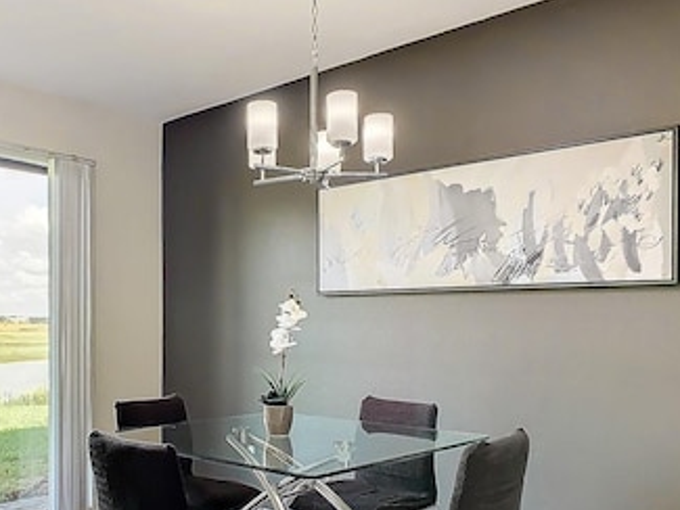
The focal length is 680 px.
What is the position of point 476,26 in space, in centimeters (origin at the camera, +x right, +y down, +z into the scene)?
(62, -108, 359)

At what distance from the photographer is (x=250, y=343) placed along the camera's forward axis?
4340 millimetres

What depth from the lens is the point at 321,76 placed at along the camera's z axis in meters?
4.16

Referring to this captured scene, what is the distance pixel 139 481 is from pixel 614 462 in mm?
2130

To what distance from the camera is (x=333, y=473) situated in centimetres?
199

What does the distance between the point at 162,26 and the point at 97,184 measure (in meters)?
1.46

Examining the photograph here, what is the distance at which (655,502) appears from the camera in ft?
9.66

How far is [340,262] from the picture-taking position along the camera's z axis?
3917 mm

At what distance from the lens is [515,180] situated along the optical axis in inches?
133

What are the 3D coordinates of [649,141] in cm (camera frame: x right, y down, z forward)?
(121, -44, 307)

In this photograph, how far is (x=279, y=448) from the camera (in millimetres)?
2358

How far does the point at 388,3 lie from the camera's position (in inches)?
130

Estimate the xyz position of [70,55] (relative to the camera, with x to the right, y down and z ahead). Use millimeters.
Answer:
(-1467, -1078, 3638)

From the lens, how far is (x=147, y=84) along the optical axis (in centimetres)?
415

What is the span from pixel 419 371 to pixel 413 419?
24.8 inches

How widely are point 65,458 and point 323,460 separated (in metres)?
2.50

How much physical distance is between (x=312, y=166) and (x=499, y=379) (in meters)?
1.47

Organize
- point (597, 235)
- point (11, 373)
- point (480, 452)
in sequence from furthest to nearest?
point (11, 373)
point (597, 235)
point (480, 452)

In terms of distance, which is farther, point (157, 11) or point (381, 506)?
point (157, 11)

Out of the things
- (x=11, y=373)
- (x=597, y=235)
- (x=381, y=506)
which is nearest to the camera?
(x=381, y=506)

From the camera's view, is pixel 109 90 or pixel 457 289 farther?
pixel 109 90

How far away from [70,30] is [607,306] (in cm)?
280

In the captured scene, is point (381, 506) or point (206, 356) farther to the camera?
point (206, 356)
